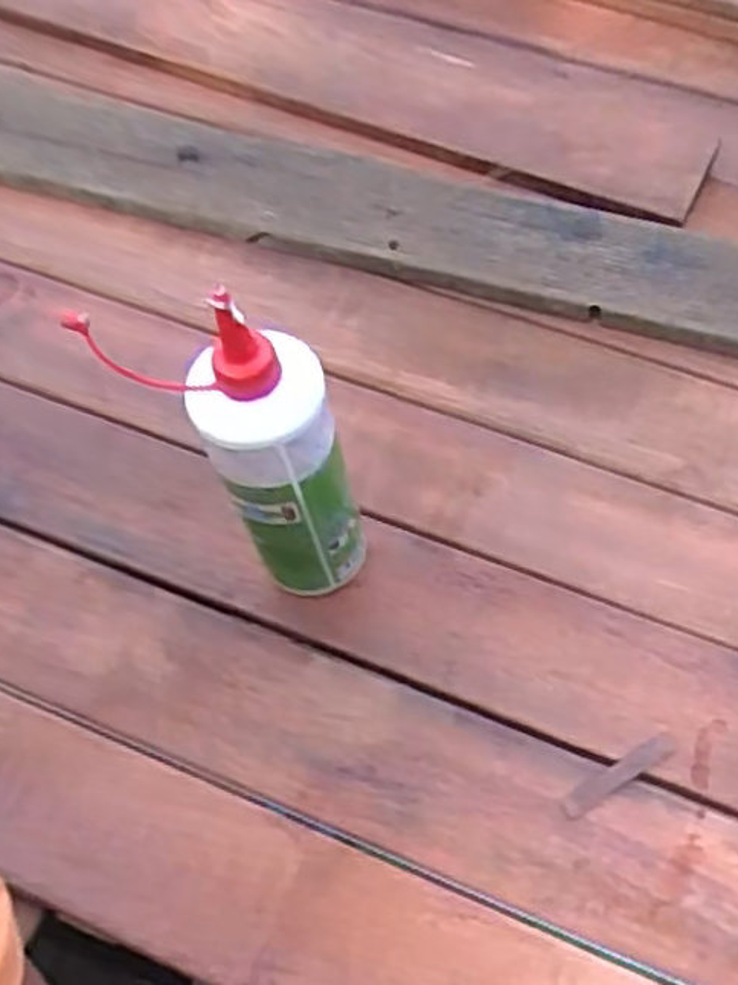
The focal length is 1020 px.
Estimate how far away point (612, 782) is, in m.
0.573
